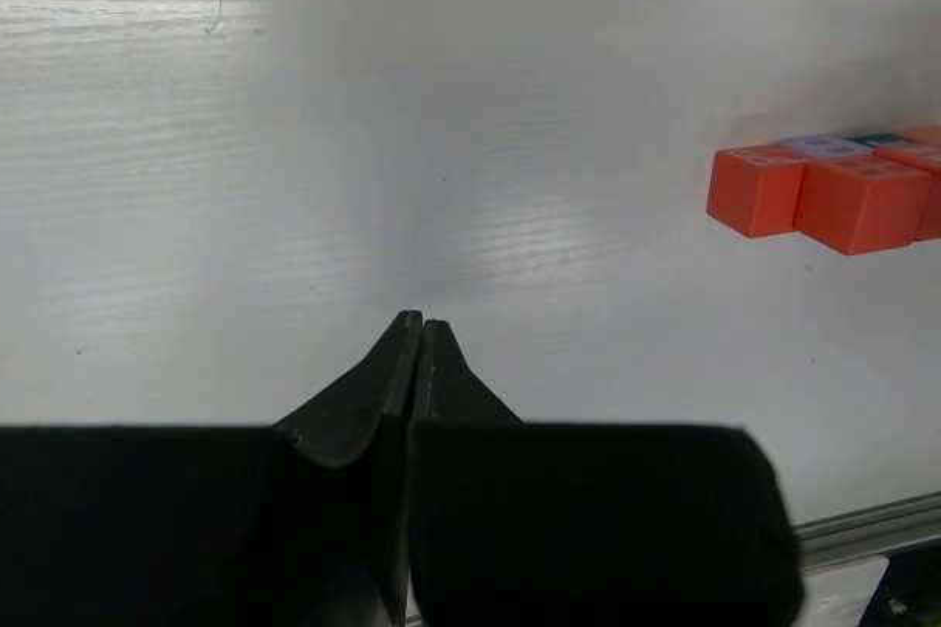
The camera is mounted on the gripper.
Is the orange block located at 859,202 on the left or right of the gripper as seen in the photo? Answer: right
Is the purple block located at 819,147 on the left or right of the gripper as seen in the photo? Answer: right
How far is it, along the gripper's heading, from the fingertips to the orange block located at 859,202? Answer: about 2.9 in
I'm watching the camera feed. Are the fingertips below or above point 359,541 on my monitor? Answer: above
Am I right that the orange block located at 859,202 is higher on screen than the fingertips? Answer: yep
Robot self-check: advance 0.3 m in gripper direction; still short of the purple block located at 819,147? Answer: nope
